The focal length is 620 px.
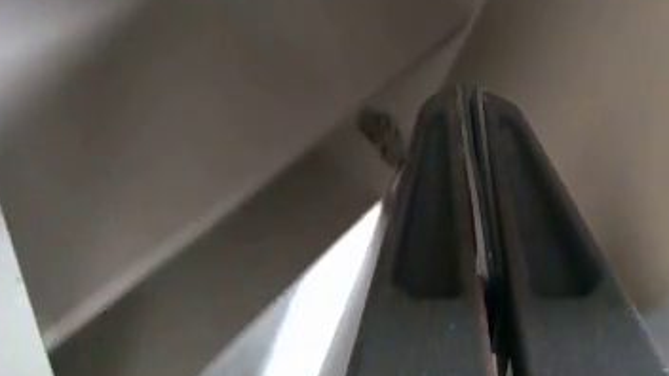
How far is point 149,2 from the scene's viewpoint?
41.6cm

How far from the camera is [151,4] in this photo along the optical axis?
0.416 metres

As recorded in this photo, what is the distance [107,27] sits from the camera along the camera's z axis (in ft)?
1.295

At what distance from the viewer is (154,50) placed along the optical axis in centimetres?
39.1

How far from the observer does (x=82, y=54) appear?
37.7cm

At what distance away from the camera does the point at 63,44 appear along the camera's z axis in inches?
14.92

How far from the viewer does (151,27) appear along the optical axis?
15.83 inches

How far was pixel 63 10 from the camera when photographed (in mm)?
396
